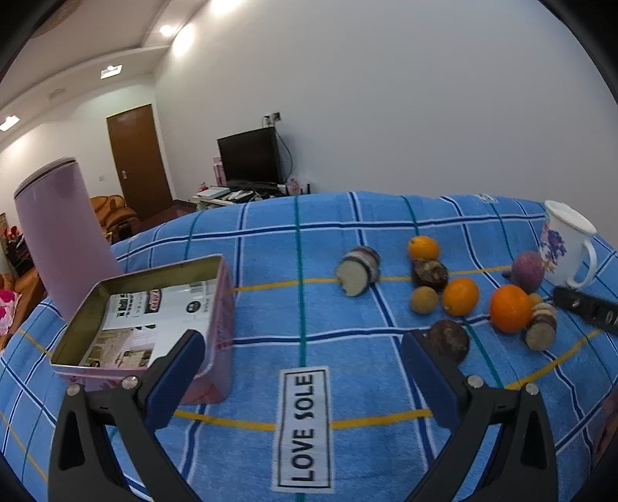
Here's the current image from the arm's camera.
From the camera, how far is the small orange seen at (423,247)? 9.7 inches
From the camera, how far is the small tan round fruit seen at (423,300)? 7.7 inches
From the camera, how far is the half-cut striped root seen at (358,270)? 9.0 inches
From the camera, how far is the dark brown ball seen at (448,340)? 5.8 inches
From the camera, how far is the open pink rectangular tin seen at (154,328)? 8.7 inches
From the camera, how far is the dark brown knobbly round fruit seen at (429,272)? 8.7 inches
